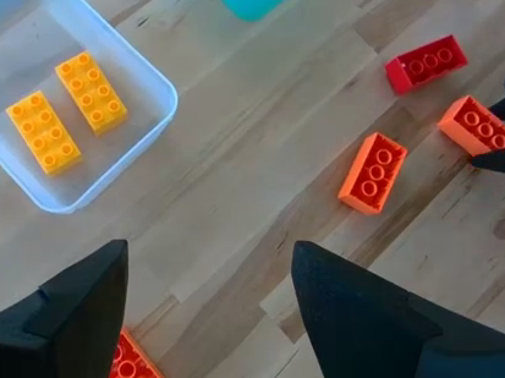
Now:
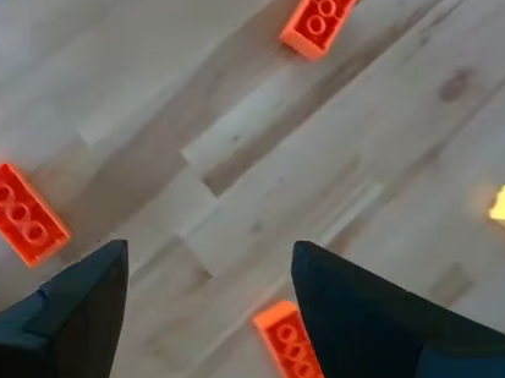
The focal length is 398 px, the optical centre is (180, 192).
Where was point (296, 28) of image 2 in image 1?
[351, 192]
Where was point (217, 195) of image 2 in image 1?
[293, 341]
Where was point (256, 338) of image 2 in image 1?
out of view
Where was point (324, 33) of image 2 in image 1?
[377, 194]
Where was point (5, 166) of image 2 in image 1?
hidden
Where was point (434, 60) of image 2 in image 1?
[482, 202]
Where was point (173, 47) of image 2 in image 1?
[247, 213]
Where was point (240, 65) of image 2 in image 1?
[305, 223]
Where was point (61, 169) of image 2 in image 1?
[158, 324]
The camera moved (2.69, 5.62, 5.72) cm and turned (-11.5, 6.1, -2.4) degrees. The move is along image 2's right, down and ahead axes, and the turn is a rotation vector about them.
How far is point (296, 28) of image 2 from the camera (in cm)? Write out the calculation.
Same point in image 1: (351, 192)
Lens distortion: small
With the camera's turn undone = (351, 192) rotated by (11.5, -6.1, 2.4) degrees = (307, 119)
Disparity in y = 119 − 28 = 91 px
Pixels from centre = 119 − 192 = -73 px
Depth = (focal length × move down − pixels from centre × move ahead) / disparity = (398 × 5.62 − (-73) × 5.72) / 91 = (2236.76 − (-417.56)) / 91 = 2654.32 / 91 = 29.2 cm
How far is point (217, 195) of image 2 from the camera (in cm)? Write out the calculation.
Same point in image 1: (293, 341)
Lens distortion: small
With the camera's turn undone = (293, 341) rotated by (11.5, -6.1, 2.4) degrees = (239, 256)
Disparity in y = 256 − 195 = 61 px
Pixels from centre = 256 − 192 = 64 px
Depth = (focal length × move down − pixels from centre × move ahead) / disparity = (398 × 5.62 − 64 × 5.72) / 61 = (2236.76 − 366.08) / 61 = 1870.68 / 61 = 30.7 cm
